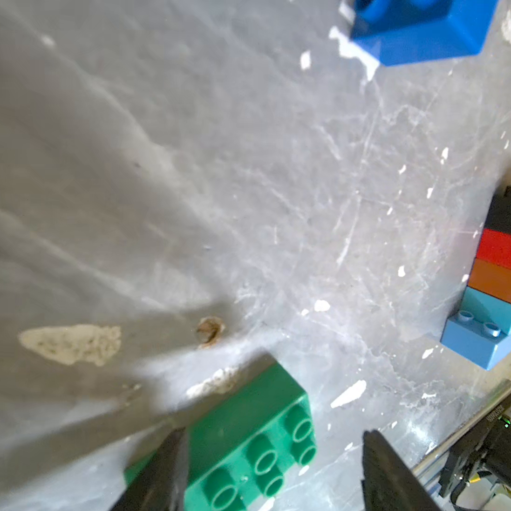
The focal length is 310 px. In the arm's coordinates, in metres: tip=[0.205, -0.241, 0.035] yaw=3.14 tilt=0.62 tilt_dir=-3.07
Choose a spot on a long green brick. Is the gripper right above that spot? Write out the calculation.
Long green brick: pixel (246, 450)
Going straight down, the gripper lands at: (245, 413)
Error right in the image: about -0.003 m
Error up in the image: about -0.010 m
Image right, in the arm's axes = (cos(yaw), sin(yaw)) = (cos(3.14), sin(3.14)) = (-1.000, 0.002)
Image up, in the arm's axes = (-sin(yaw), cos(yaw)) = (-0.002, -1.000)
Move = error right * image right + error up * image up = -0.003 * (-1.000, 0.002) + (-0.010) * (-0.002, -1.000) = (0.003, 0.010) m
New position = tip + move = (0.205, -0.241) + (0.003, 0.010) = (0.208, -0.231) m
Distance to move = sqrt(0.003^2 + 0.010^2) = 0.010 m
Lined up (within 0.02 m)? 0.010 < 0.02, so yes
